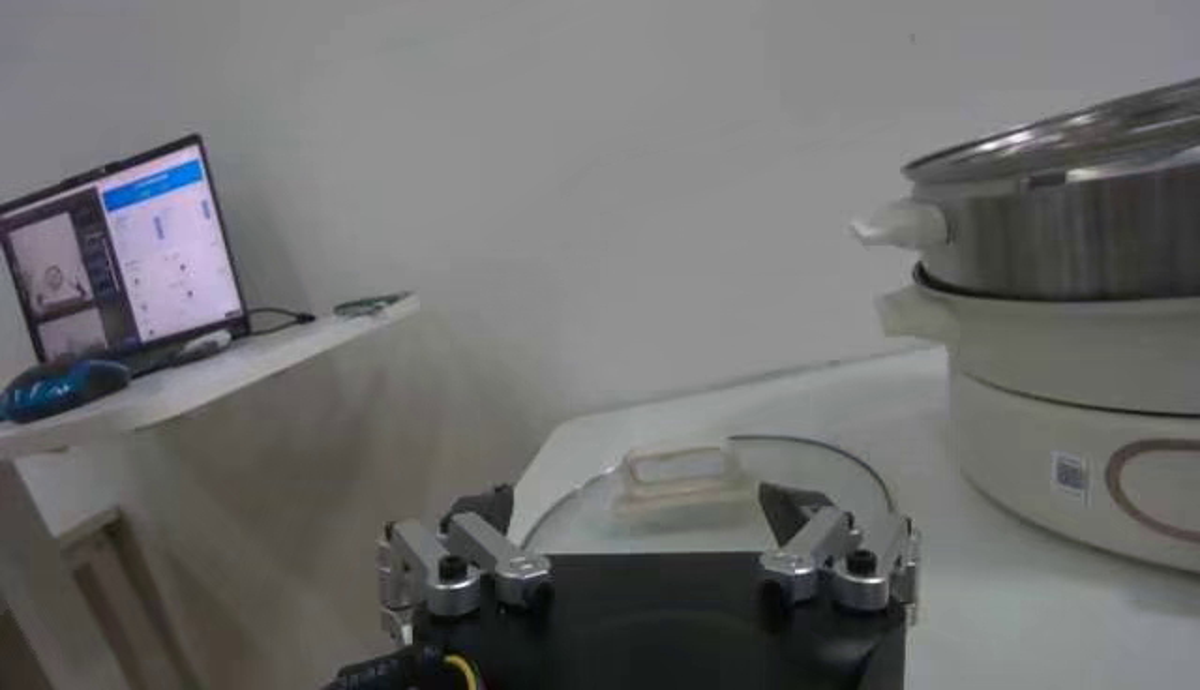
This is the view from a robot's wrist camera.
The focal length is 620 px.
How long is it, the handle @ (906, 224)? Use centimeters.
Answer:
5.3 cm
